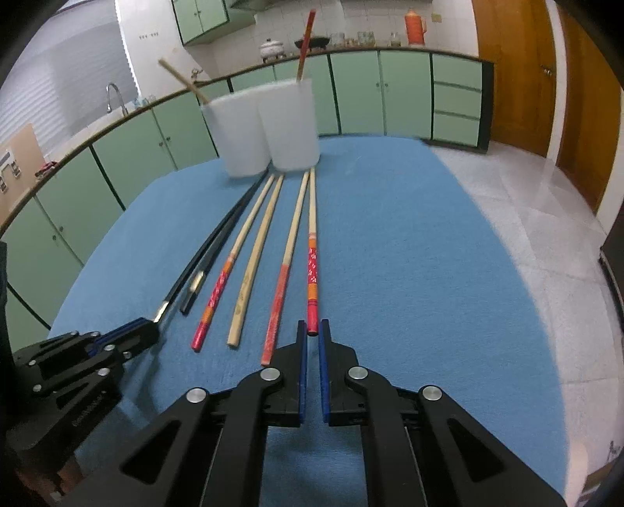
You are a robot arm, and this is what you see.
farther object (the spot at (114, 244) | the spot at (494, 134)): spot at (494, 134)
farther from lens, the spot at (210, 153) or the spot at (224, 304): spot at (210, 153)
the spot at (500, 369) distance from viewpoint (inches): 4
sensor-to-spot at (408, 219) distance (inches): 8
measured depth of the spot at (346, 163) (inches): 12
3D distance between the spot at (346, 163) and the spot at (114, 244) (inches): 15
Euclidean the spot at (494, 134)–the spot at (500, 369) (inches): 99
